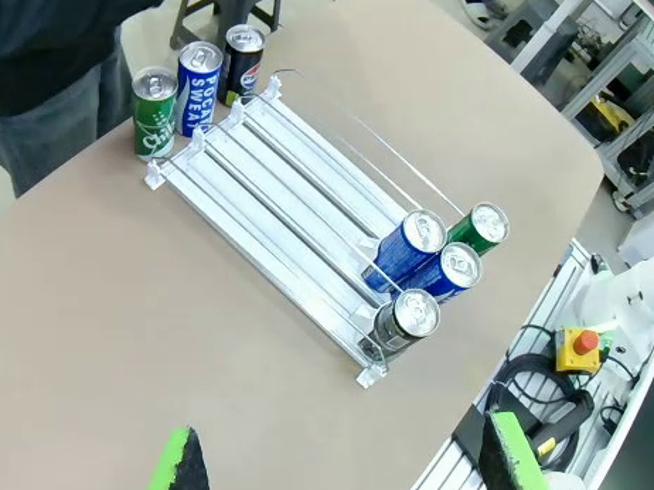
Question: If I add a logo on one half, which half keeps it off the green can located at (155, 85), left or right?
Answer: right

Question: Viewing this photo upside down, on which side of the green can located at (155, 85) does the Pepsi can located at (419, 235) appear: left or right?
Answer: left

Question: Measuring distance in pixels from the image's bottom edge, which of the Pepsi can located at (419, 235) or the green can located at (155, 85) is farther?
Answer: the green can

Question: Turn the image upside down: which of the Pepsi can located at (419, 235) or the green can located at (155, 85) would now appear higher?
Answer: the Pepsi can

